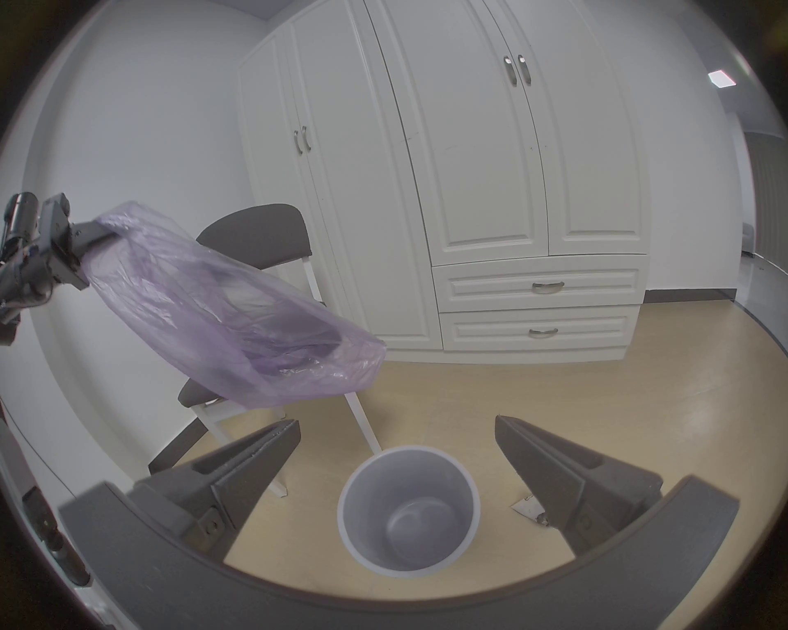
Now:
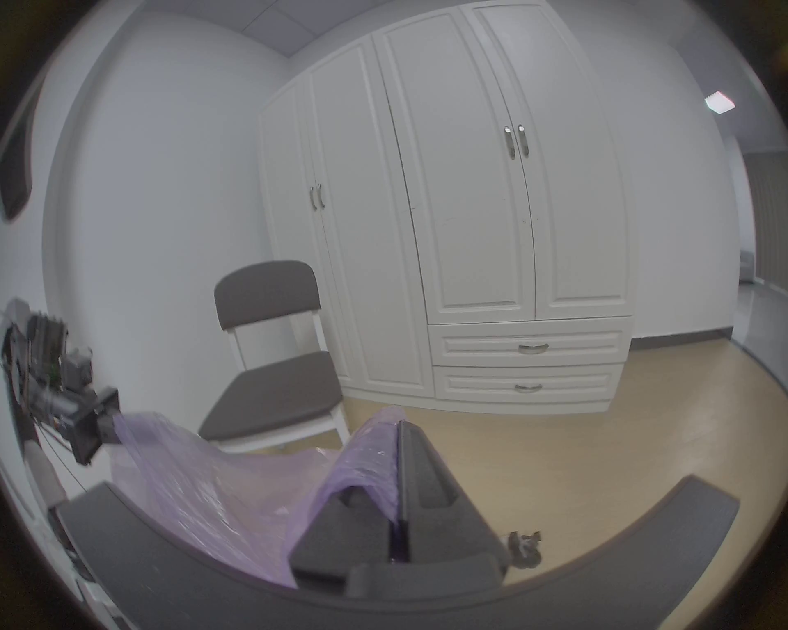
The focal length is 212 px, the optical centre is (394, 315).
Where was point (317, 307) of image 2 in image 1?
[308, 253]
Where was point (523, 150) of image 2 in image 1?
[524, 78]
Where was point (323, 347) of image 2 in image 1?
[318, 298]
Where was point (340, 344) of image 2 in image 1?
[336, 299]
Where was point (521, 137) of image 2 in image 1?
[522, 67]
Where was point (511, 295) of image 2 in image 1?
[522, 228]
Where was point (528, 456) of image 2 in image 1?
[547, 406]
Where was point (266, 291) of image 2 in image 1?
[251, 239]
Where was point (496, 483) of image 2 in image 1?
hidden
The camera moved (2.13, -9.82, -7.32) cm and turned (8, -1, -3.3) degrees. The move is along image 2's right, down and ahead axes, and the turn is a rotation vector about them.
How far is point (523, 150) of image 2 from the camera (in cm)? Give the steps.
Same point in image 1: (524, 78)
Lens distortion: too large to triangulate
Depth ~ 50.3 cm
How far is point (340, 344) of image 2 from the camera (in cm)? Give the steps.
Same point in image 1: (336, 299)
Lens distortion: small
Without the rotation = (336, 299) rotated by (-8, 1, 3.3) degrees = (340, 325)
Shift in y = 325 - 344 = -19 px
Pixels from centre = 325 - 315 = 10 px
Depth = (focal length * move down - pixels from centre * move ahead) / shift = (212 * (-9.82) - 10 * (-7.32)) / (-19) = (-2081.84 - (-73.2)) / (-19) = -2008.64 / (-19) = 105.7 cm
